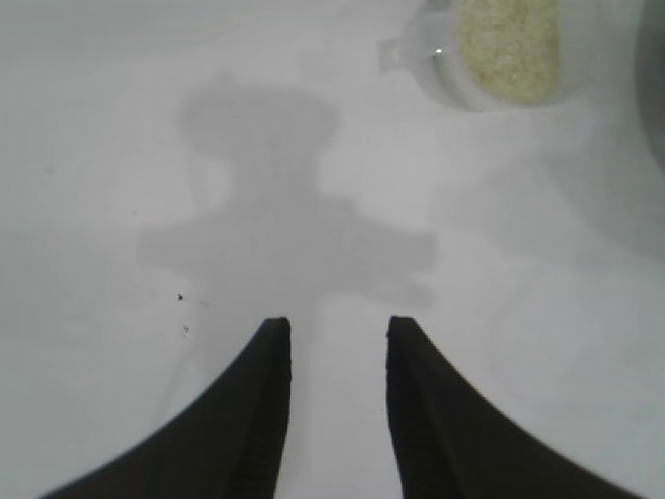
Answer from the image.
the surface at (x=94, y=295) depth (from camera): 324 millimetres
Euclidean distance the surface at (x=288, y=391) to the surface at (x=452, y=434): 52 millimetres
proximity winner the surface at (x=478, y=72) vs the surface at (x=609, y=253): the surface at (x=478, y=72)
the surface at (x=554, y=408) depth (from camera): 328 millimetres
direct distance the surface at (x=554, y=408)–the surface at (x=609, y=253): 99 millimetres
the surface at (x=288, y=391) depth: 119 millimetres
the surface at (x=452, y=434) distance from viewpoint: 75 millimetres
